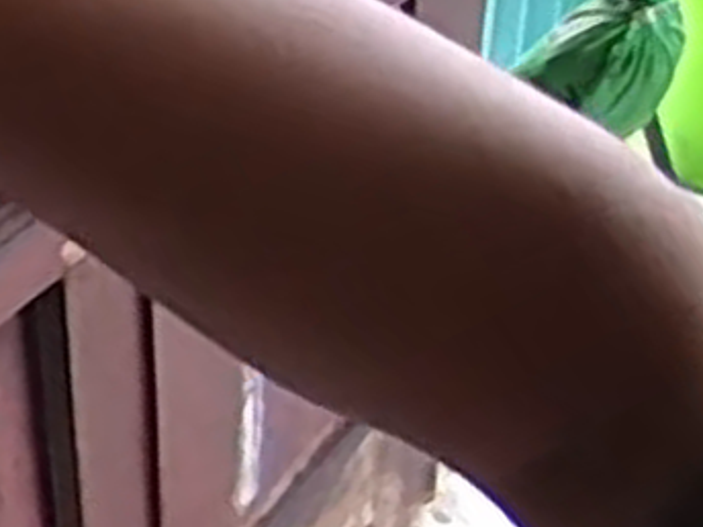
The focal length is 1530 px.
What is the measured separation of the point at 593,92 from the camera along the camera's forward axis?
1.361 metres

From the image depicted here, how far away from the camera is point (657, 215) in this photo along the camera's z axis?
0.301 meters

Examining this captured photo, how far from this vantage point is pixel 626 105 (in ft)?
4.554

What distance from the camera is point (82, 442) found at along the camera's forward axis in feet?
2.210

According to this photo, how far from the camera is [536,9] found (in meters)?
1.746

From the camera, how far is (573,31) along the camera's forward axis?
4.369 ft

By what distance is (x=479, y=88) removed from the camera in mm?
293

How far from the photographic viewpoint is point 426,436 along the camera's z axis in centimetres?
31.3

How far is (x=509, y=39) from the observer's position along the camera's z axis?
179.8 centimetres
